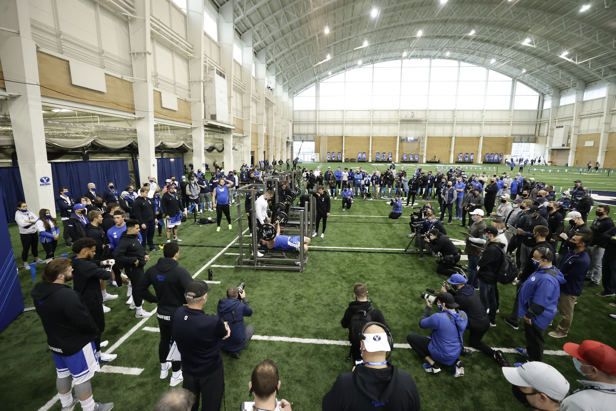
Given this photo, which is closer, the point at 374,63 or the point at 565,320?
the point at 565,320

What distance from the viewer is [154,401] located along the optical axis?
353cm

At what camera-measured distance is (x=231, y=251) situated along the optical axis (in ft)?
28.9

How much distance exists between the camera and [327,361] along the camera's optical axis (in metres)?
4.29

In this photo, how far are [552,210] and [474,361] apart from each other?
497 centimetres

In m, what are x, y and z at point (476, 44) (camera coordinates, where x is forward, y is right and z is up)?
(39.72, 25.20, 23.97)

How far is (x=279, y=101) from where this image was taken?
40.0 metres

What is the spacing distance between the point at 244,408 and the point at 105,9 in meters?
17.3

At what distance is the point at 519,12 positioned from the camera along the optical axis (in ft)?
95.6

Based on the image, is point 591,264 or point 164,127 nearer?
point 591,264

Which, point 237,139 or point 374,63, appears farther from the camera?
point 374,63

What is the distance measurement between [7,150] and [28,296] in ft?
35.8

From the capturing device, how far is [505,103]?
4738cm

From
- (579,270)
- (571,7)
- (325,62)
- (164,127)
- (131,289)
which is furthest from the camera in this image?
(325,62)

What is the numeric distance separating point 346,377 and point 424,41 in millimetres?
48084

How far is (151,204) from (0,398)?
556 centimetres

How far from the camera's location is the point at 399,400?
1.81 m

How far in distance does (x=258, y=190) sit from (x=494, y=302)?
6.87 metres

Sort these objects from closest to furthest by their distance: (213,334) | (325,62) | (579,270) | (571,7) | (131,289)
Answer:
(213,334), (579,270), (131,289), (571,7), (325,62)

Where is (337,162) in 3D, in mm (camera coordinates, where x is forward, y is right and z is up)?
(50625, 5592, 8132)

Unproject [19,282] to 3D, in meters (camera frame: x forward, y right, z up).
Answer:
(5.75, -6.23, -1.66)

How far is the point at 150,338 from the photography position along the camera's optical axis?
4766mm

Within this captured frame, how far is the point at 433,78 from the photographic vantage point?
151 feet
